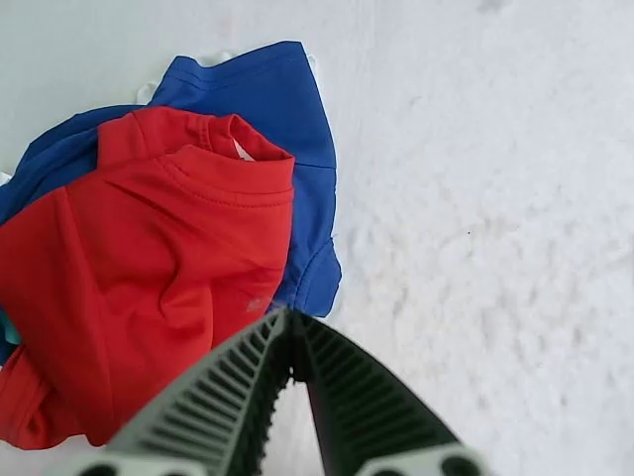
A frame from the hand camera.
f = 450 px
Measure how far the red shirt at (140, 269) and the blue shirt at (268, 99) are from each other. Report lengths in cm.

14.2

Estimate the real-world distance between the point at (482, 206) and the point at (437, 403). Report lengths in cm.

13.5

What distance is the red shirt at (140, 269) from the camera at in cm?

24.9

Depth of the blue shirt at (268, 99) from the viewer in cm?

30.6

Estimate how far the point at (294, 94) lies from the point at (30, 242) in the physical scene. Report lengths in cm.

18.3

